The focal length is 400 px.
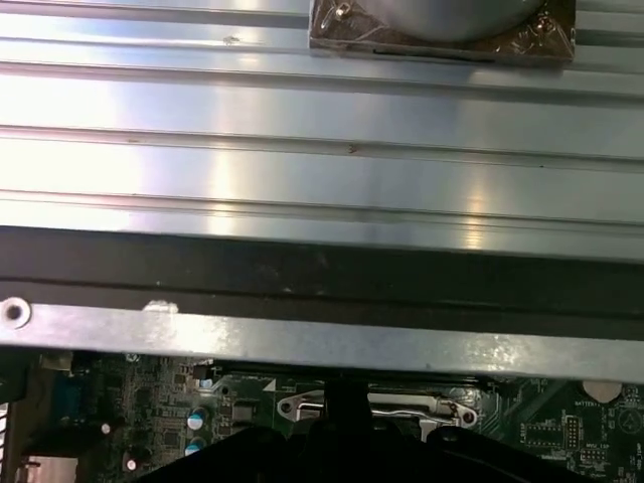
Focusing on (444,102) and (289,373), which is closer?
(289,373)

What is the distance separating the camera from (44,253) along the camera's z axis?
2.45 inches

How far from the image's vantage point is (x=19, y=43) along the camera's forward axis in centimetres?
24.2

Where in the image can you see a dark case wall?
(322, 278)

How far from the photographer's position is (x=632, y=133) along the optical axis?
23.8cm

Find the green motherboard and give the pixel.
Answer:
(152,413)

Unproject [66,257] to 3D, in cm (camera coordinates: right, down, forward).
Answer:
(-4.0, 0.2, 6.2)

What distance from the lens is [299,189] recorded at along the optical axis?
24.0 centimetres

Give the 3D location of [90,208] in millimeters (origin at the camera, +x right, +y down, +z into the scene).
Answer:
(-137, -22, 237)

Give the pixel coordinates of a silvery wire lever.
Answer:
(403, 411)

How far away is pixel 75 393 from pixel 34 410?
0.064ft

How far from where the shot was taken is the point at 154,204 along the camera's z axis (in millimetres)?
238

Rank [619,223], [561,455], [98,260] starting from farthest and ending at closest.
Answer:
[619,223], [561,455], [98,260]

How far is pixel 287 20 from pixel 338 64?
0.142ft

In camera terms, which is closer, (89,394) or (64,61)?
(89,394)

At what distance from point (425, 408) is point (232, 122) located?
0.194 meters

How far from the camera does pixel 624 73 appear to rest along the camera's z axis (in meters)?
0.241

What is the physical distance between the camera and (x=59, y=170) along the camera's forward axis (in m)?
0.238

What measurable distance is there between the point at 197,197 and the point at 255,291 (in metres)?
0.190

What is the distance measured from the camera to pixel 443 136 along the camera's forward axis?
0.241m
